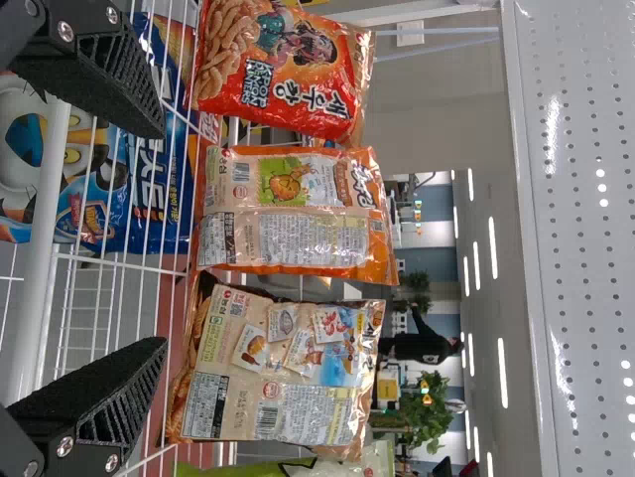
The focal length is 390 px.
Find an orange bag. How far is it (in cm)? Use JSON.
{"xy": [279, 65], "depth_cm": 44.4}
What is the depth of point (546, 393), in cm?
37.5
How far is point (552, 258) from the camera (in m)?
0.40
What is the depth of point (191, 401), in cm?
36.4
